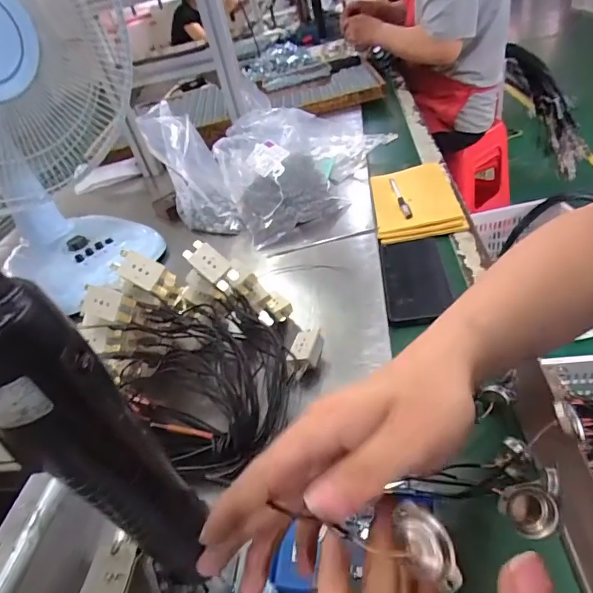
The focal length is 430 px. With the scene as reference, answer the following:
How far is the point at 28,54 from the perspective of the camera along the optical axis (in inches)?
20.68

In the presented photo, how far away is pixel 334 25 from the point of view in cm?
202.6

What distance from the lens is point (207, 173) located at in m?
0.794

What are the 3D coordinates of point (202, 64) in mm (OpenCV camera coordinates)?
(-198, -491, 915)

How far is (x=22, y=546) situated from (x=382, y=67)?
5.454ft

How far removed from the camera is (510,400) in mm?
384

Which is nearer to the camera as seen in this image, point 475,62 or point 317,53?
point 475,62

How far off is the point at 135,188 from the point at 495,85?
1252 mm

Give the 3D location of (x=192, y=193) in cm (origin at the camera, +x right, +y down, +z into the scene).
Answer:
(-17.7, -17.5, 73.9)

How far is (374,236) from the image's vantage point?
25.07 inches

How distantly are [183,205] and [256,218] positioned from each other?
166mm

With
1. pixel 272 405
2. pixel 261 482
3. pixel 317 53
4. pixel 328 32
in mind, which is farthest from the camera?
pixel 328 32

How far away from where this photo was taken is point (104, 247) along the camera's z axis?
688 mm

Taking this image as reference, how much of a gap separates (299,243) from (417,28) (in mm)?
880

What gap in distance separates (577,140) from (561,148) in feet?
0.250

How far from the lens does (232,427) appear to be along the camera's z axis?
36.9 cm

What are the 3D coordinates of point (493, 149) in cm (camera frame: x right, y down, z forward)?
(78.3, -58.3, 172.2)

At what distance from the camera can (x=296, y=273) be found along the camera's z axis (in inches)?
23.70

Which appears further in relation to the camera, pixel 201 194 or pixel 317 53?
pixel 317 53

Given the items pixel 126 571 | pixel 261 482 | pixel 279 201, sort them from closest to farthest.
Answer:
1. pixel 261 482
2. pixel 126 571
3. pixel 279 201

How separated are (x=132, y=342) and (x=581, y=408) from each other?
823 millimetres

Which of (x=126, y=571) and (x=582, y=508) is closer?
(x=126, y=571)

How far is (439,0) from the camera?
1117mm
